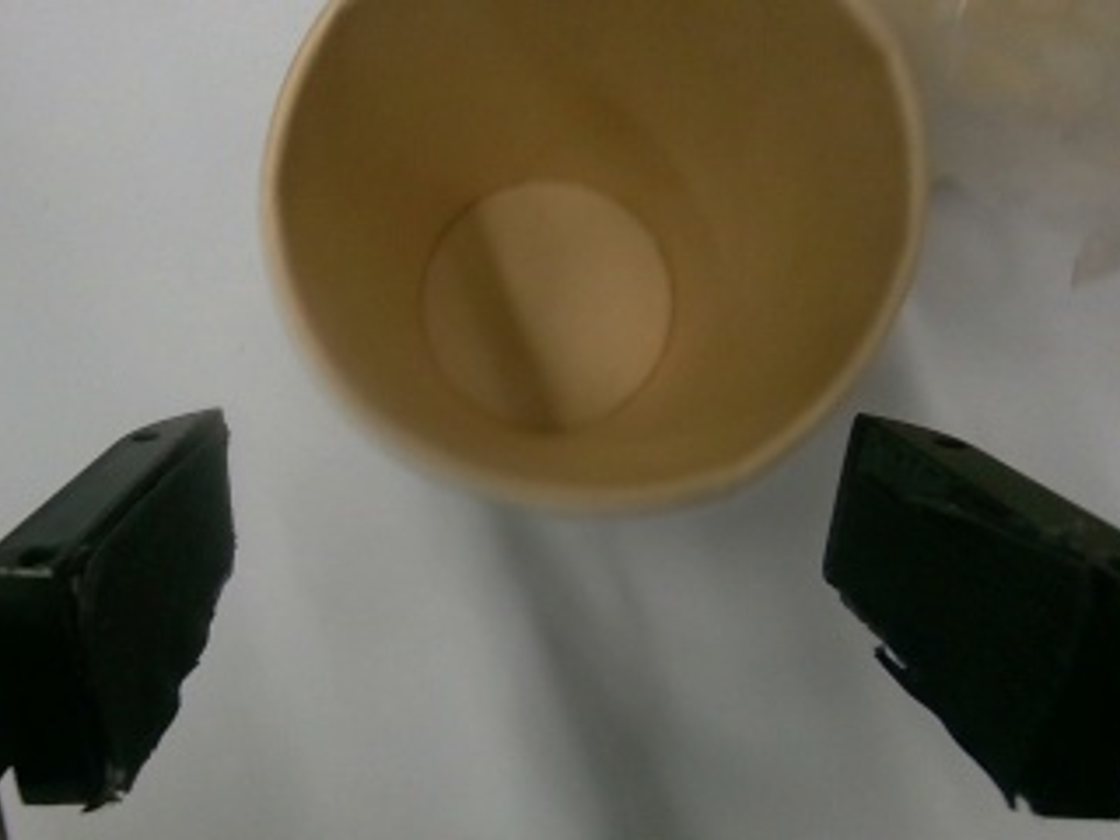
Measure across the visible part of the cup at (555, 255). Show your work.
Real size ≈ 7.5 cm
Edge pixels: (267, 255), (915, 255)
Apparent size = 915 - 267 = 648 px
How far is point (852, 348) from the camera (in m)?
0.09
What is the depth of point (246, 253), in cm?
17.3
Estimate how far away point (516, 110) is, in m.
0.13
